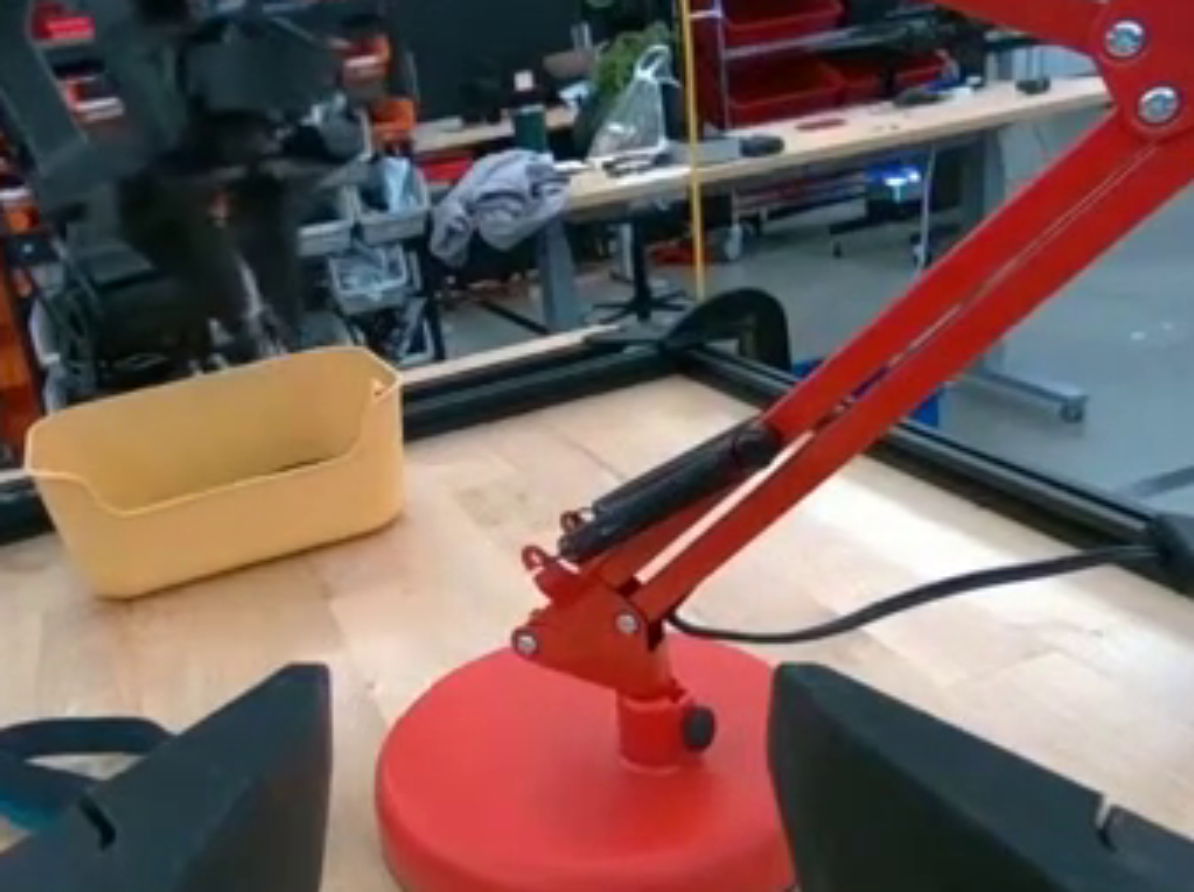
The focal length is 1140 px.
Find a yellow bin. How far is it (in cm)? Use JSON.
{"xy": [295, 432], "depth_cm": 70.1}
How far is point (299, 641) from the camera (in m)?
0.523
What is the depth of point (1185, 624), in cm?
41.1
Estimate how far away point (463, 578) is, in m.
0.558
